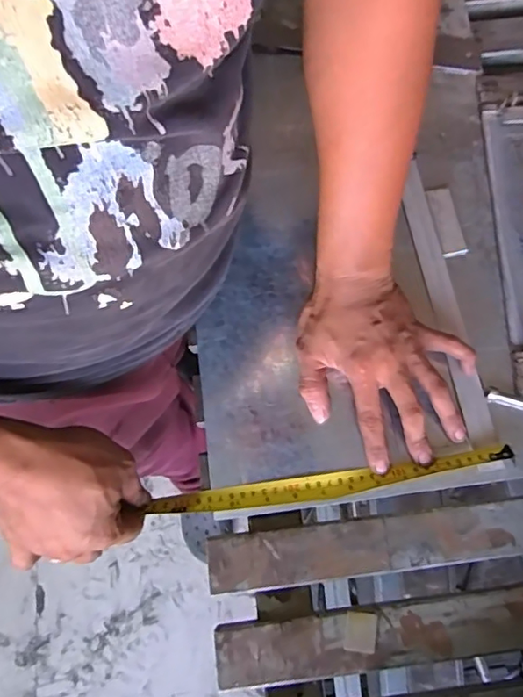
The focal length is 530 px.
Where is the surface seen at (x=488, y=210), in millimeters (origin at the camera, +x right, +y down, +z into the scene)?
(237, -144, 541)

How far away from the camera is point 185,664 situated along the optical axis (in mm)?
1204

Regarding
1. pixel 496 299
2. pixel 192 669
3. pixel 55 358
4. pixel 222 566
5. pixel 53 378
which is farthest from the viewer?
pixel 192 669

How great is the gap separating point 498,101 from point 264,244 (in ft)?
0.989

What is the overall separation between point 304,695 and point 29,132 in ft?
1.549

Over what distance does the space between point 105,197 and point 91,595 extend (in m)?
1.243

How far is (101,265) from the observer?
12.06 inches

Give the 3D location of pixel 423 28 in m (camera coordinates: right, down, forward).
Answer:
(0.111, -0.217, 0.360)

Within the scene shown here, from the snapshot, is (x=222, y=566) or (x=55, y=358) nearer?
(x=55, y=358)

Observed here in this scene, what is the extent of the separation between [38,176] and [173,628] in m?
1.220

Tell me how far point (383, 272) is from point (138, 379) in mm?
258

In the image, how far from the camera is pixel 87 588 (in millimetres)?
1289

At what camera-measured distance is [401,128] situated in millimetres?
398

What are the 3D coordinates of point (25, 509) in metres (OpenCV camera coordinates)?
(-0.166, 0.115, 0.387)

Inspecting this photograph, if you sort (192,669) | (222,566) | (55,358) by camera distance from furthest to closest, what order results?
(192,669), (222,566), (55,358)

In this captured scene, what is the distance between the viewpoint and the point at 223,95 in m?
0.312

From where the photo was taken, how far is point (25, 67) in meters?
0.229

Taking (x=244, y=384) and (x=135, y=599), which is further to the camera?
(x=135, y=599)

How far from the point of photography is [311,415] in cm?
49.1

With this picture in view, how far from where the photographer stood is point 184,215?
0.337 m

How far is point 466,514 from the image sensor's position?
458mm

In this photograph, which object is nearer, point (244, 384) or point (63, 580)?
point (244, 384)
